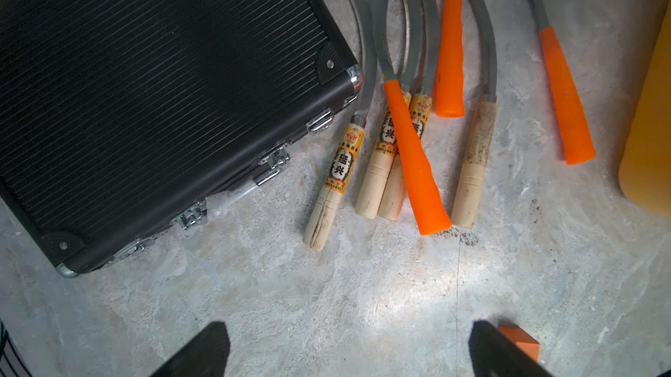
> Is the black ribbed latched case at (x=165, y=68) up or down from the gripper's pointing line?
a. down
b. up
b
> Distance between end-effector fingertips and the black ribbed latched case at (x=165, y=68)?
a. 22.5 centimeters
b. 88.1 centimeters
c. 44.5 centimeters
a
